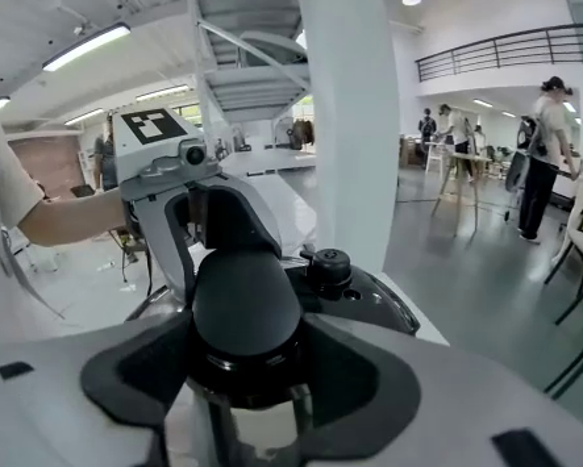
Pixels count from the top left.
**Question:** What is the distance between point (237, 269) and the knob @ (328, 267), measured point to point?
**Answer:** 0.064 meters

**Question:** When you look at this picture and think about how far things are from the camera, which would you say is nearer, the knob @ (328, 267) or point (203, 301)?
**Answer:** Point (203, 301)

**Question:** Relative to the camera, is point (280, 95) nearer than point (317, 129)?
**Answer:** No

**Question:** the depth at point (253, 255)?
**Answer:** 0.130 meters

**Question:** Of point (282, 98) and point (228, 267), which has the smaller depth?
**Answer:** Point (228, 267)

